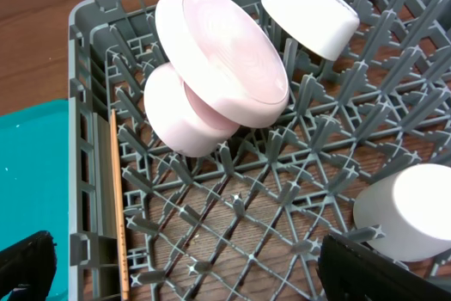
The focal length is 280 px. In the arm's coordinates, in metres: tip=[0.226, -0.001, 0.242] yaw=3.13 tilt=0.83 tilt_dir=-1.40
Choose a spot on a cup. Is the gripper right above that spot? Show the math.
Cup: pixel (411, 210)
Where the gripper would land: (228, 255)
Error right in the picture ≈ 0.143 m
Error up in the picture ≈ 0.031 m
Picture right, in the arm's axes = (cos(yaw), sin(yaw)) = (cos(3.13), sin(3.13)) = (-1.000, 0.012)
Picture up, in the arm's axes = (-sin(yaw), cos(yaw)) = (-0.012, -1.000)
Move = error right * picture right + error up * picture up = 0.143 * (-1.000, 0.012) + 0.031 * (-0.012, -1.000) = (-0.143, -0.029) m
New position = tip + move = (0.226, -0.001) + (-0.143, -0.029) = (0.083, -0.030) m
Distance to move = sqrt((-0.143)^2 + (-0.029)^2) = 0.146 m
Lined up (within 0.02 m)? 0.146 >= 0.02, so no
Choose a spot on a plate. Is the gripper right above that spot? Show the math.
Plate: pixel (224, 51)
Where the gripper would land: (228, 255)
Error right in the picture ≈ 0.012 m
Error up in the picture ≈ 0.184 m
Picture right, in the arm's axes = (cos(yaw), sin(yaw)) = (cos(3.13), sin(3.13)) = (-1.000, 0.012)
Picture up, in the arm's axes = (-sin(yaw), cos(yaw)) = (-0.012, -1.000)
Move = error right * picture right + error up * picture up = 0.012 * (-1.000, 0.012) + 0.184 * (-0.012, -1.000) = (-0.014, -0.184) m
New position = tip + move = (0.226, -0.001) + (-0.014, -0.184) = (0.212, -0.185) m
Distance to move = sqrt((-0.014)^2 + (-0.184)^2) = 0.185 m
Lined up (within 0.02 m)? 0.185 >= 0.02, so no
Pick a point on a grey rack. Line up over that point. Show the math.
Grey rack: pixel (86, 146)
Where the gripper would land: (228, 255)
Error right in the picture ≈ -0.159 m
Error up in the picture ≈ 0.118 m
Picture right, in the arm's axes = (cos(yaw), sin(yaw)) = (cos(3.13), sin(3.13)) = (-1.000, 0.012)
Picture up, in the arm's axes = (-sin(yaw), cos(yaw)) = (-0.012, -1.000)
Move = error right * picture right + error up * picture up = -0.159 * (-1.000, 0.012) + 0.118 * (-0.012, -1.000) = (0.158, -0.120) m
New position = tip + move = (0.226, -0.001) + (0.158, -0.120) = (0.384, -0.121) m
Distance to move = sqrt(0.158^2 + (-0.120)^2) = 0.198 m
Lined up to begin with (within 0.02 m)? 0.198 >= 0.02, so no
